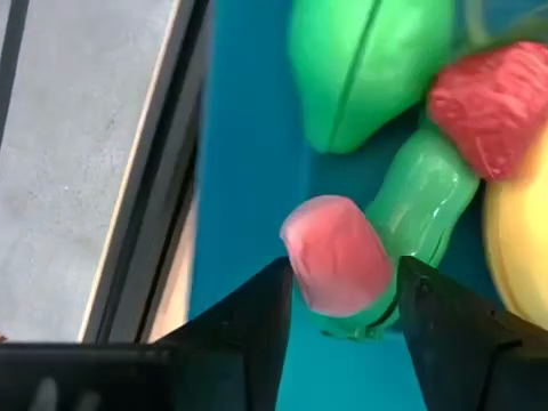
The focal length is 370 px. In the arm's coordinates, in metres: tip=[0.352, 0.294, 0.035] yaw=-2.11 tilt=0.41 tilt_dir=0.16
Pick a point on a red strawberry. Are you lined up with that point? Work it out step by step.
Red strawberry: at (497, 91)
Going straight down, the gripper lands at: (348, 273)
Gap right in the picture ≈ 0.038 m
Gap up in the picture ≈ 0.047 m
Picture right, in the arm's axes = (cos(yaw), sin(yaw)) = (cos(-2.11), sin(-2.11)) = (-0.513, -0.858)
Picture up, in the arm's axes = (-sin(yaw), cos(yaw)) = (0.858, -0.513)
Move = gap right × picture right + gap up × picture up = 0.038 × (-0.513, -0.858) + 0.047 × (0.858, -0.513) = (0.021, -0.057) m
Target = tip + move = (0.352, 0.294) + (0.021, -0.057) = (0.373, 0.237) m
Length of the move = √(0.021² + (-0.057)²) = 0.061 m
Lined up (within 0.02 m)? 0.061 ≥ 0.02, so no
